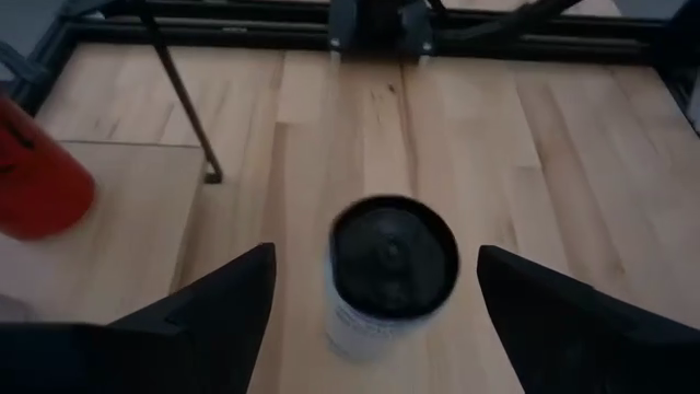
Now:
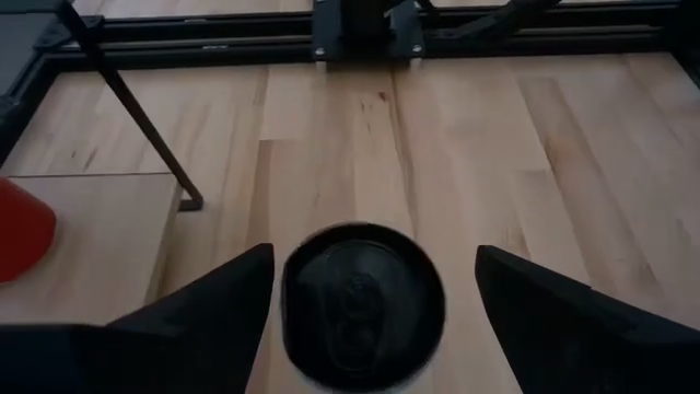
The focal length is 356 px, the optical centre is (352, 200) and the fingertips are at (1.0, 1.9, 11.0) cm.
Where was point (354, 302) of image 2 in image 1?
[392, 259]
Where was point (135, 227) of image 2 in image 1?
[165, 195]
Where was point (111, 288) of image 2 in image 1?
[145, 250]
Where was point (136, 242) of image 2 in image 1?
[169, 209]
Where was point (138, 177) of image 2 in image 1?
[170, 149]
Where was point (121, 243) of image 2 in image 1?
[155, 209]
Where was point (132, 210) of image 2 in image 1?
[164, 180]
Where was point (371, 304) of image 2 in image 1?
[402, 259]
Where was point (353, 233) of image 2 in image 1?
[387, 203]
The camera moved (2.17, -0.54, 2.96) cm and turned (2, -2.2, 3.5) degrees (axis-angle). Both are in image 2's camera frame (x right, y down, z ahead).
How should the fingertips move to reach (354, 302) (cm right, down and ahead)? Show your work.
Same point in image 1: (392, 259)
Lens distortion: small
With the camera's turn undone = (392, 259) rotated by (-2, 2.2, -3.5) degrees = (410, 269)
Disparity in x = 410 - 354 = 56 px
Pixels from centre = 410 - 352 = 58 px
Depth = (focal length * move right - pixels from centre * move ahead) / disparity = (356 * 2.17 - 58 * 2.96) / 56 = (772.52 - 171.68) / 56 = 600.84 / 56 = 10.7 cm
Right of the camera = (x - centre x) * depth / focal length = (354 - 352) * 10.7 / 356 = 0.1 cm
Down from the camera = (y - centre y) * depth / focal length = (302 - 200) * 10.7 / 356 = 3.1 cm
From the fingertips = (right, down, depth) - fingertips = (0.1, 3.1, 10.7) - (1.0, 1.9, 11.0) = (-0.9, 1.2, -0.3) cm
Between the fingers? yes
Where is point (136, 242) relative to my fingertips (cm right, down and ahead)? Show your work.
Same point in image 1: (169, 209)
Lens distortion: small
With the camera's turn undone = (169, 209) rotated by (-2, 2.2, -3.5) degrees = (187, 232)
Disparity in x = 187 - 136 = 51 px
Pixels from centre = 187 - 352 = -165 px
Depth = (focal length * move right - pixels from centre * move ahead) / disparity = (356 * 2.17 - (-165) * 2.96) / 51 = (772.52 - (-488.4)) / 51 = 1260.92 / 51 = 24.7 cm
Right of the camera ≈ -15.2 cm
Down from the camera ≈ 2.9 cm
From the fingertips = (right, down, depth) - fingertips = (-15.2, 2.9, 24.7) - (1.0, 1.9, 11.0) = (-16.2, 1.0, 13.7) cm
Between the fingers? no
